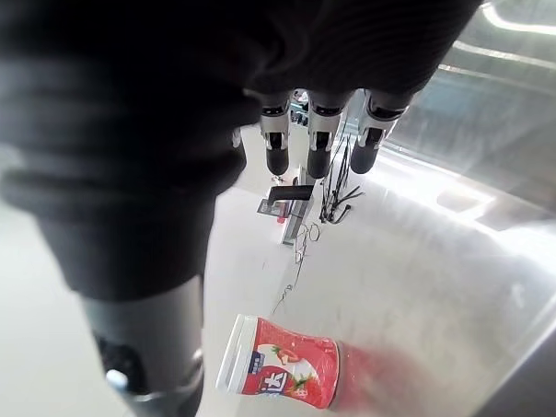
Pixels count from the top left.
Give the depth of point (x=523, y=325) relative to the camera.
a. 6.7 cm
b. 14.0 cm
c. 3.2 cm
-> b
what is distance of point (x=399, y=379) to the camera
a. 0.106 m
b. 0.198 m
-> b
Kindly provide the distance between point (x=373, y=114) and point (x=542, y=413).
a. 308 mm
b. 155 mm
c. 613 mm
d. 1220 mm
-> b
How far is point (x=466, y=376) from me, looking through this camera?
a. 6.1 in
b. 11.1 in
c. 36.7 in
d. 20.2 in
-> a
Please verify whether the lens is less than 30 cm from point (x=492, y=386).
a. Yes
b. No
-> a
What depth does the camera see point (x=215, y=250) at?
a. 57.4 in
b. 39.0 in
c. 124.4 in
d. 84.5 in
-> b
